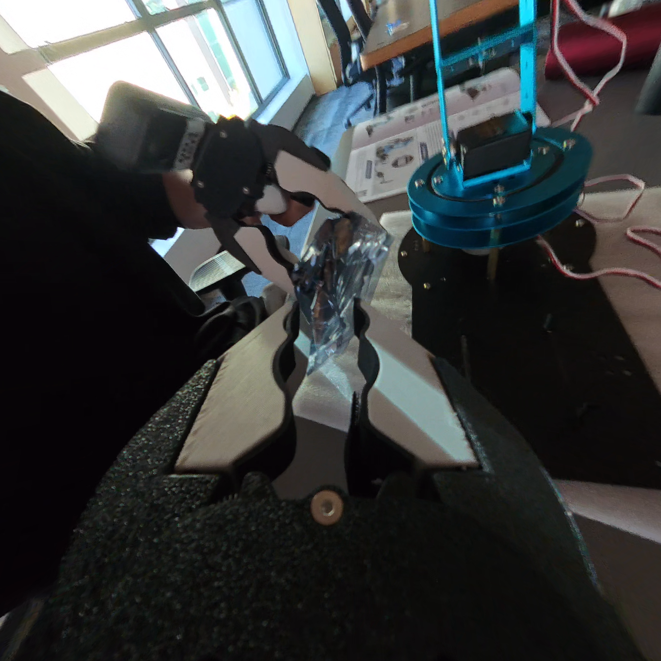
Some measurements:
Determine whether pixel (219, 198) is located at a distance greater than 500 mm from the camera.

no

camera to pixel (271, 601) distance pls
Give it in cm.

4.1 cm

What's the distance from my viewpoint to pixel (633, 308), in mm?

188 mm

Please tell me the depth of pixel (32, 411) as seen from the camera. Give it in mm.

229 mm

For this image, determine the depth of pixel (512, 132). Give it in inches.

7.1 in

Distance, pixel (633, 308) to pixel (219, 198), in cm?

31.7 cm

